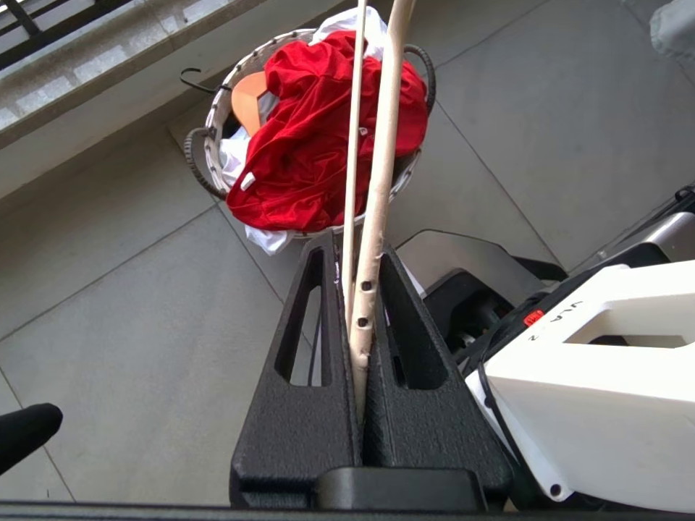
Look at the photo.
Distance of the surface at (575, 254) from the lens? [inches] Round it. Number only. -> 47
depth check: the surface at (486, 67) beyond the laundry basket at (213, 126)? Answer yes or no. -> yes
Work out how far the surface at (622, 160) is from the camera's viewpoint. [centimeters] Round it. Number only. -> 124
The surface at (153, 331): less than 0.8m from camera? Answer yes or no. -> no
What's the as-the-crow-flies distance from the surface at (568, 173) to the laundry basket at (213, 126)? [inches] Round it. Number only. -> 35
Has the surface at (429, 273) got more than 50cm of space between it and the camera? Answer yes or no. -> yes
